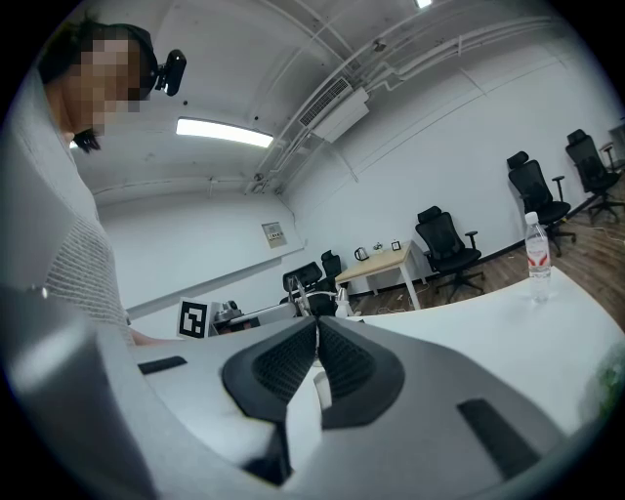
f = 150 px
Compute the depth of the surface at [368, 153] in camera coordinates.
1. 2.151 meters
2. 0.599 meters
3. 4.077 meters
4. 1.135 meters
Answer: 1. 2.151 meters
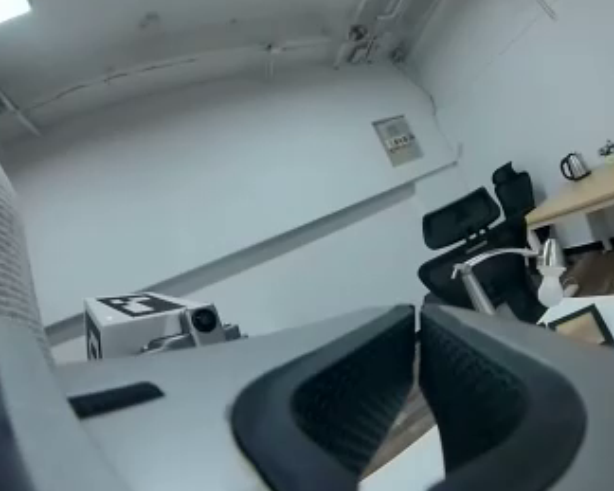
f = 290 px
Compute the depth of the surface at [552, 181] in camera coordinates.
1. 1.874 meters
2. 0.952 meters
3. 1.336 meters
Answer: 1. 1.874 meters
